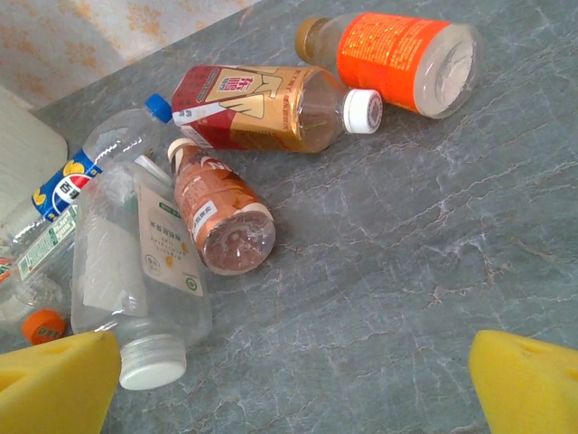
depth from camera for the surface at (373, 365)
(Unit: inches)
8.1 inches

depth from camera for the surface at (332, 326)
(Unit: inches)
8.9 inches

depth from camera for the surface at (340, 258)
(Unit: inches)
9.7 inches

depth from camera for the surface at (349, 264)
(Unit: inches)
9.5 inches

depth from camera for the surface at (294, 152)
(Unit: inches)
11.1 inches

